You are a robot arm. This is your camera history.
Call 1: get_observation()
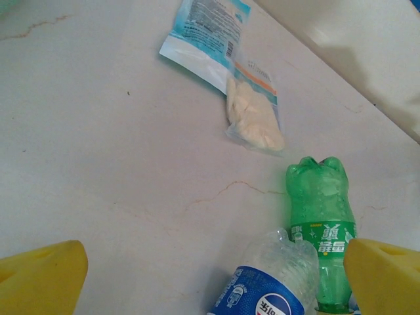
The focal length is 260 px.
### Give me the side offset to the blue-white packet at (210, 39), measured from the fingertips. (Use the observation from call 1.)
That's 0.3 centimeters left.

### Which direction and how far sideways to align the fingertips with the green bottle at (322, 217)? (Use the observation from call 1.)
Estimate: 10.0 centimeters right.

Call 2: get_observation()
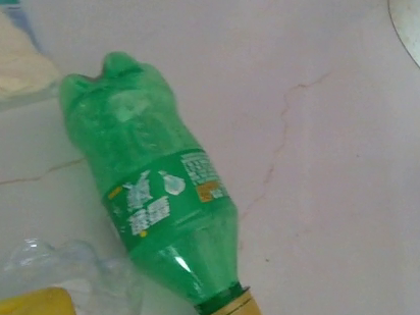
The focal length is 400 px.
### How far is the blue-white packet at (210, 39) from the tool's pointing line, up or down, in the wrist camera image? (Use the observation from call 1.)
Roughly 6.6 centimeters up.

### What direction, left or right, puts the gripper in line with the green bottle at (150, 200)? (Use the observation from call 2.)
Hmm, left.

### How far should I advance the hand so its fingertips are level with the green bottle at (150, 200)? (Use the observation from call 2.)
8.9 centimeters forward.

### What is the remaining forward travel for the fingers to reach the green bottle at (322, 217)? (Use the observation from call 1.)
12.0 centimeters in the pointing direction.

